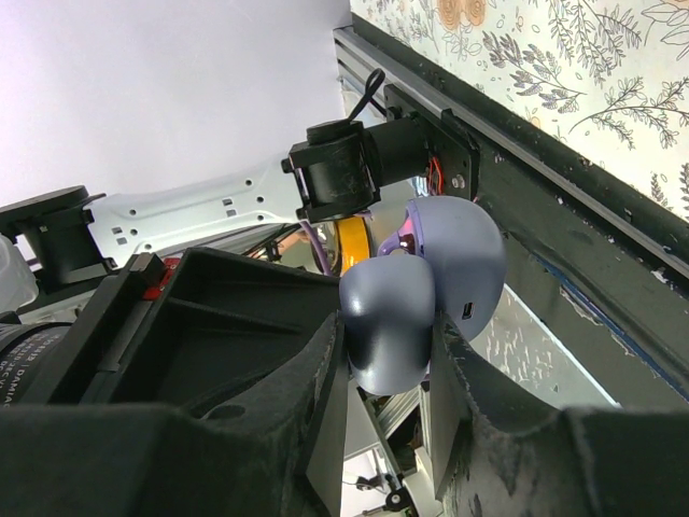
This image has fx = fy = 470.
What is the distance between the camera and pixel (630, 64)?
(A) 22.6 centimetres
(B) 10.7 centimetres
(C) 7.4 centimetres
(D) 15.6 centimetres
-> A
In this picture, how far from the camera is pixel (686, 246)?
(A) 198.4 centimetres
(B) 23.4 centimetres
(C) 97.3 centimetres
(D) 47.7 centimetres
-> B
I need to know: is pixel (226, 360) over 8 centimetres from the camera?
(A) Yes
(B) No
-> A
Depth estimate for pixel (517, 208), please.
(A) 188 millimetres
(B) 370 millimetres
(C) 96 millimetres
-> B
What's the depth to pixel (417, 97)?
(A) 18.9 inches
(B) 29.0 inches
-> A
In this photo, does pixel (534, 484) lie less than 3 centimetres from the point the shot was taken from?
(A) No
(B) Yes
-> A
